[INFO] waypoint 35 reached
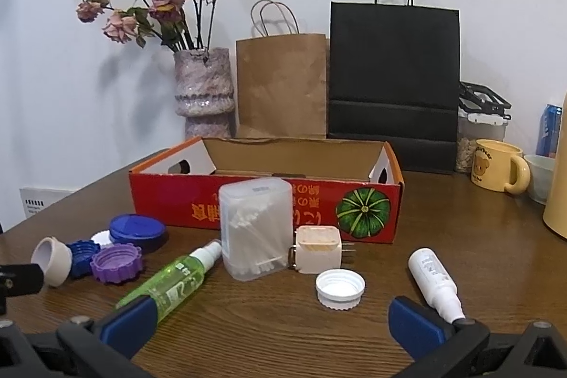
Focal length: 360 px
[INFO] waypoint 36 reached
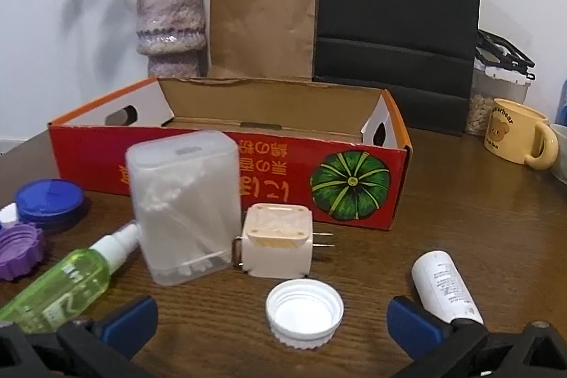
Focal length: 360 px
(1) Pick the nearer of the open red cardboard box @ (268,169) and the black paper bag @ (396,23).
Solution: The open red cardboard box.
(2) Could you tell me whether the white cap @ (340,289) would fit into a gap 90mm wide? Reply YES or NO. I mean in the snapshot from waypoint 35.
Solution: YES.
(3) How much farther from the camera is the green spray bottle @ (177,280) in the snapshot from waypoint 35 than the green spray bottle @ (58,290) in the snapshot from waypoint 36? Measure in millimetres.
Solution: 111mm.
